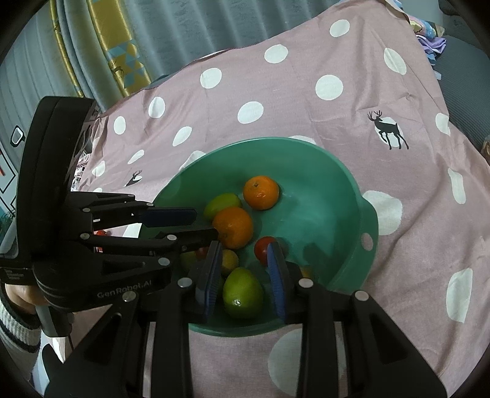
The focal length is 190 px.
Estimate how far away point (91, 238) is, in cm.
8.4
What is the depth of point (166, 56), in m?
0.683
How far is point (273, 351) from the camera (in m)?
0.122
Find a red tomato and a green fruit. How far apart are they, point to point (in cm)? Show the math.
Red tomato: at (261, 246), depth: about 17.9 cm
Green fruit: at (242, 289), depth: about 14.5 cm
Offset across the image: about 3.4 cm
Depth offset = 17.9 - 14.5 = 3.4 cm
Total distance = sqrt(offset across the image^2 + depth offset^2) = sqrt(3.4^2 + 3.4^2) = 4.8 cm
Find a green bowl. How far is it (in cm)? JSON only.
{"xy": [322, 217], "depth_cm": 19.3}
